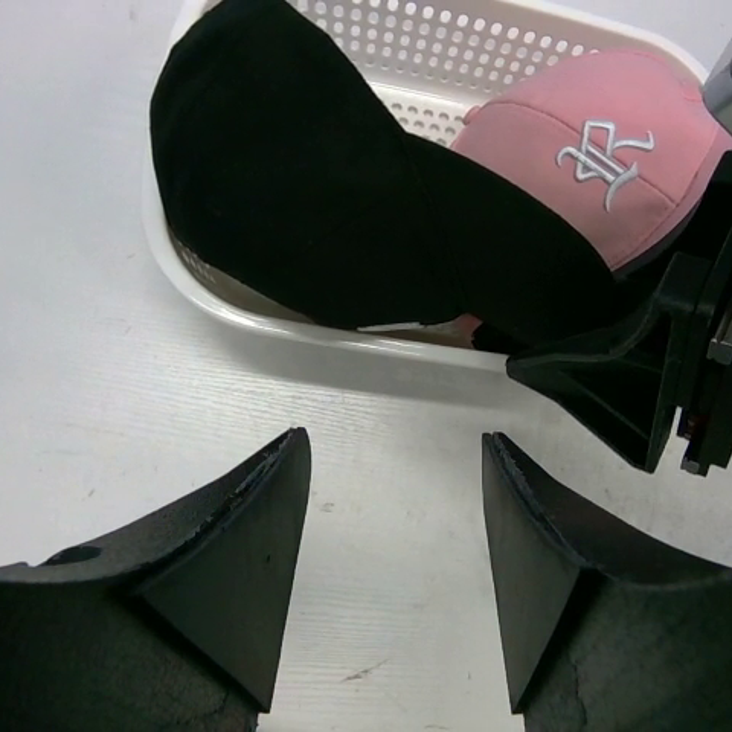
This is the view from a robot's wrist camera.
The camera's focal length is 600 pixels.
Operator: Which side of the dark hat @ 362,224, left or right in the image, would need padding to protect it from a sideways knock against the pink hat @ 612,138?
Robot: right
Operator: Excluding the object nearer the right edge of the view, which one remains, the pink hat @ 612,138 or the dark hat @ 362,224?
Robot: the dark hat
